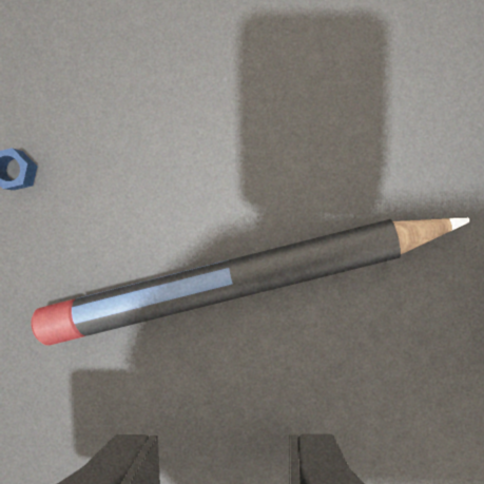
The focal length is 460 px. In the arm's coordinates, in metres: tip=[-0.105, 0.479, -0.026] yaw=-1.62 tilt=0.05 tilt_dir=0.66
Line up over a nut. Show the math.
Nut: at (24, 170)
Where the gripper would land: (231, 444)
Offset right in the image ≈ -0.053 m
Offset up in the image ≈ 0.079 m
Image right, in the arm's axes = (cos(yaw), sin(yaw)) = (cos(-1.62), sin(-1.62)) = (-0.049, -0.999)
Image up, in the arm's axes = (-sin(yaw), cos(yaw)) = (0.999, -0.049)
Move = offset right × image right + offset up × image up = -0.053 × (-0.049, -0.999) + 0.079 × (0.999, -0.049) = (0.082, 0.049) m
Goal = tip + move = (-0.105, 0.479) + (0.082, 0.049) = (-0.023, 0.528) m
Length of the move = √(0.082² + 0.049²) = 0.096 m
Lined up to begin with (within 0.02 m)? 0.096 ≥ 0.02, so no
